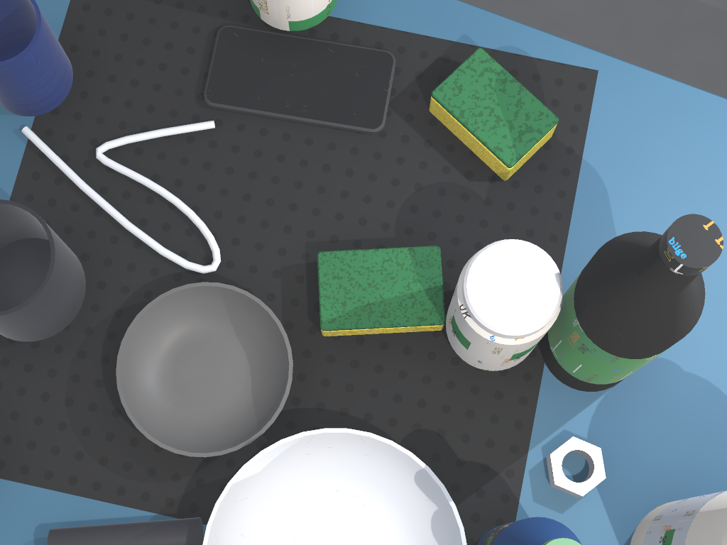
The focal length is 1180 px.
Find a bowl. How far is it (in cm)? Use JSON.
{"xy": [204, 369], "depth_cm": 90.9}
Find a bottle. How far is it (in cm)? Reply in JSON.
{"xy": [631, 304], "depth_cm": 70.1}
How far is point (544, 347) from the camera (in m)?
0.901
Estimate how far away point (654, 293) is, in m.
0.684
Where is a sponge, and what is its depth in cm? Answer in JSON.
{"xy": [380, 291], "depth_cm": 89.9}
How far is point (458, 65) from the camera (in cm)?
97.4
